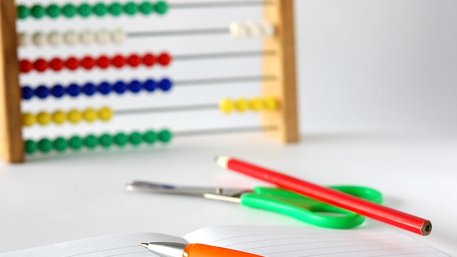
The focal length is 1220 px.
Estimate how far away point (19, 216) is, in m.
0.617
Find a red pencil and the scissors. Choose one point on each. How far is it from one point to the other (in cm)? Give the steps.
Red pencil: at (330, 197), depth ≈ 58.7 cm
Scissors: at (275, 202), depth ≈ 61.1 cm
Difference in the image plane ≈ 2.5 cm
Depth difference = 61.1 - 58.7 = 2.4 cm
Distance = √(difference in the image plane² + depth difference²) = √(2.5² + 2.4²) = 3.5 cm
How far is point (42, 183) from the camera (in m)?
0.689
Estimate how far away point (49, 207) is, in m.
0.635
